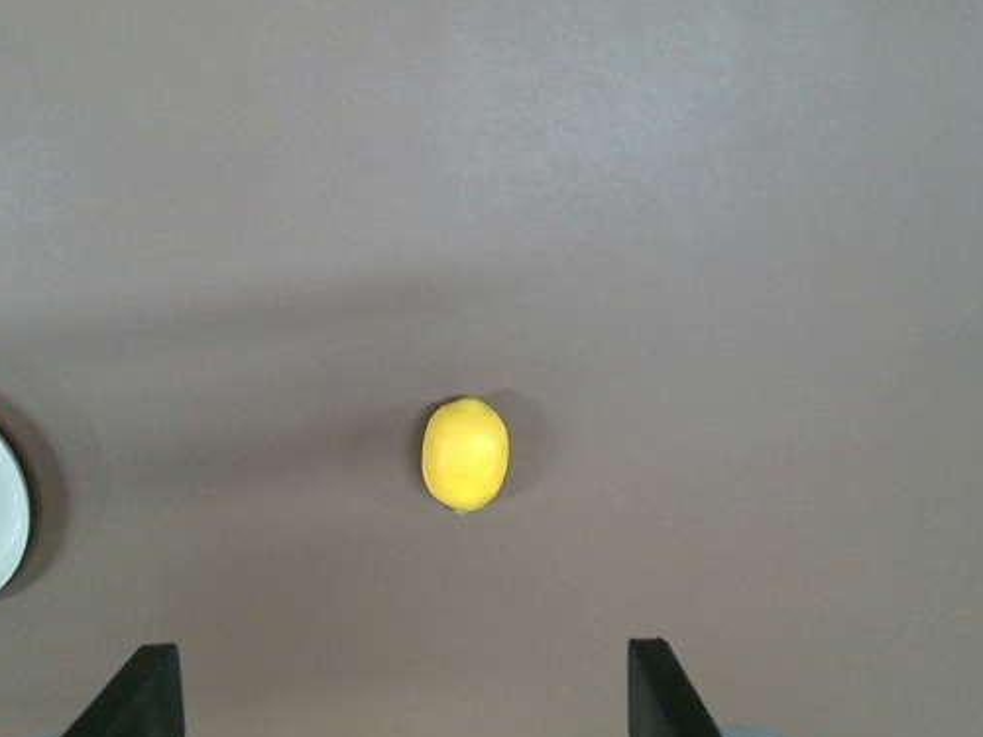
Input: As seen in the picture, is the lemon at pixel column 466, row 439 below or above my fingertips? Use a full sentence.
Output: In the picture, the lemon at pixel column 466, row 439 is above the fingertips.
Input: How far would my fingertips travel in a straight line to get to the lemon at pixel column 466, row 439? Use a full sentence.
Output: The distance from the fingertips to the lemon at pixel column 466, row 439 is 375 millimetres.
